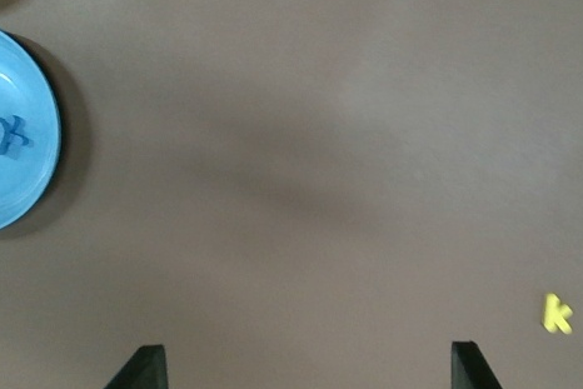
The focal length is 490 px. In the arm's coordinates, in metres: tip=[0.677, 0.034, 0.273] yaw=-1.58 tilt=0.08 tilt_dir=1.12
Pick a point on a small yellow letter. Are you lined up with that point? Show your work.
Small yellow letter: pixel (558, 313)
Spot straight below the gripper: (348, 214)
Offset right in the image ≈ 0.187 m
Offset up in the image ≈ -0.089 m
Image right, in the arm's axes = (cos(yaw), sin(yaw)) = (cos(-1.58), sin(-1.58)) = (-0.009, -1.000)
Image up, in the arm's axes = (-sin(yaw), cos(yaw)) = (1.000, -0.009)
Move = offset right × image right + offset up × image up = 0.187 × (-0.009, -1.000) + (-0.089) × (1.000, -0.009) = (-0.091, -0.186) m
New position = tip + move = (0.677, 0.034) + (-0.091, -0.186) = (0.586, -0.152) m
Length of the move = √((-0.091)² + (-0.186)²) = 0.207 m
Lined up (within 0.02 m)? 0.207 ≥ 0.02, so no
